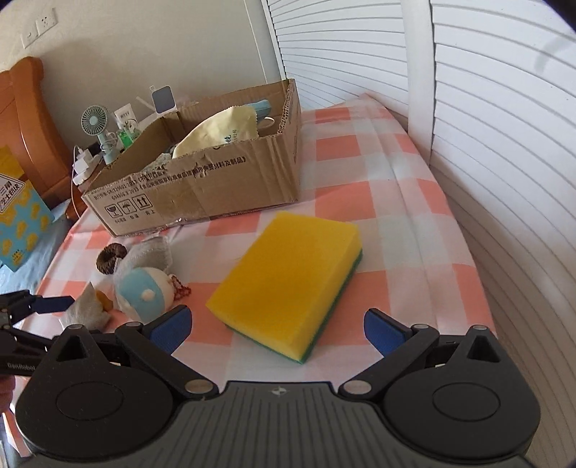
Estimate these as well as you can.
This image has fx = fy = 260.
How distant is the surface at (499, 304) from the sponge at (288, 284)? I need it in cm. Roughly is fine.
32 cm
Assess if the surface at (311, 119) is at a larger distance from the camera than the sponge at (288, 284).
Yes
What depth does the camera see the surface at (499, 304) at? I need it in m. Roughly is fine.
0.27 m
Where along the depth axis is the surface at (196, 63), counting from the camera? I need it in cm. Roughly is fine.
79 cm
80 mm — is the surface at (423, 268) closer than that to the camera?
No
